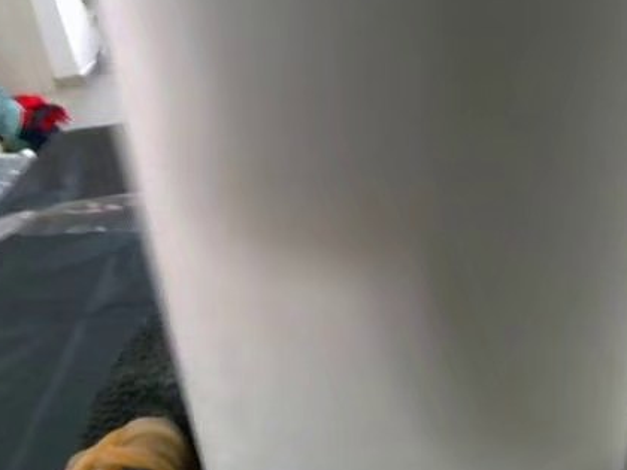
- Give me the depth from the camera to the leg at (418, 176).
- It's about 5.4 cm away.
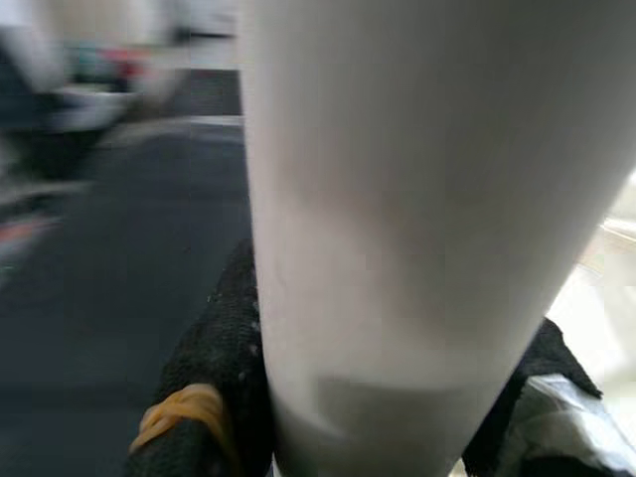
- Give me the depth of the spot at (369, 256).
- It's about 4.8 cm away.
